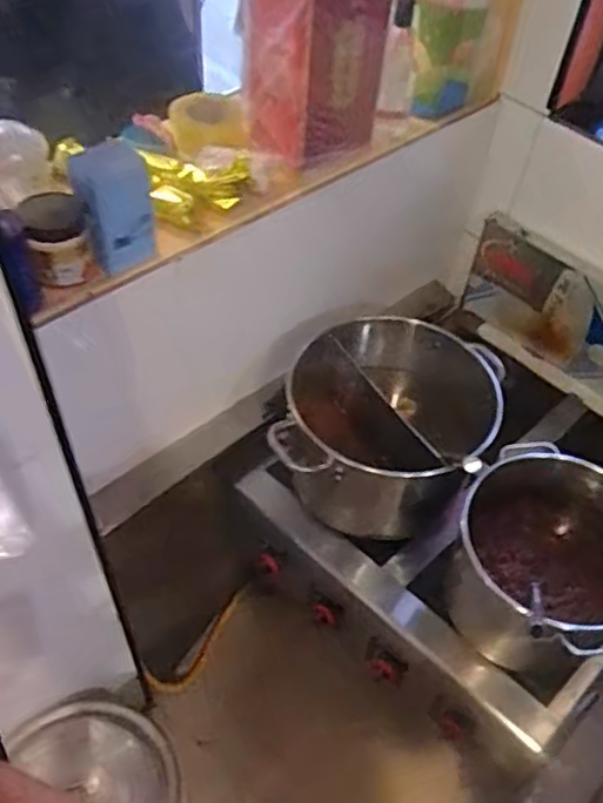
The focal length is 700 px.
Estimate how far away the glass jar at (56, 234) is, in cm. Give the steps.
Edges: (41, 192), (73, 287)
Physical size: about 12.6 cm
Apparent size = sqrt((73 - 41)^2 + (287 - 192)^2) = 100 px
Depth = focal length * physical size / apparent size = 700 * 12.6 / 100 = 88.2 cm
